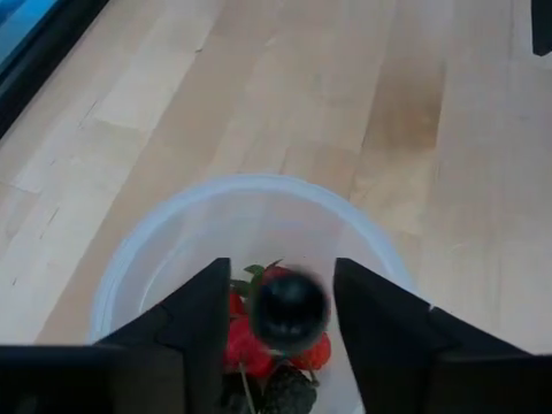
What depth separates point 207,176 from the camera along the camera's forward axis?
24.4cm

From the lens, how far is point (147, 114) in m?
0.265

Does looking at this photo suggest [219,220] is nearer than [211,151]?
Yes

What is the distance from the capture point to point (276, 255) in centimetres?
18.0

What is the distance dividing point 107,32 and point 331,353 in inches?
11.78

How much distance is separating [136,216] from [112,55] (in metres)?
0.148

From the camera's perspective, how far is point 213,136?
0.259 meters

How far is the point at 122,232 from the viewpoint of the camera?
0.222 metres

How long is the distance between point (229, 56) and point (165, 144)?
0.313 ft

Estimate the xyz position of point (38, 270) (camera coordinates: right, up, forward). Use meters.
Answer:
(-0.139, -0.037, 0.208)

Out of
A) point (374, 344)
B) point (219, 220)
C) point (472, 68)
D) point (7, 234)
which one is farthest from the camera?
point (472, 68)

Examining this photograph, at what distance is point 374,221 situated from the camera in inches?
9.25

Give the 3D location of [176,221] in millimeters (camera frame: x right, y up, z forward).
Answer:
(-38, -6, 141)

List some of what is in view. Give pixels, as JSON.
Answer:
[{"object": "dark fruit", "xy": [290, 309]}]

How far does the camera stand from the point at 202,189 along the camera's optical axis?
143mm

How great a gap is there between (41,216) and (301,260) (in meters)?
0.167

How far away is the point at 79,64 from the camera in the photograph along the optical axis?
0.283m

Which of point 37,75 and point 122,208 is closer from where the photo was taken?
point 122,208
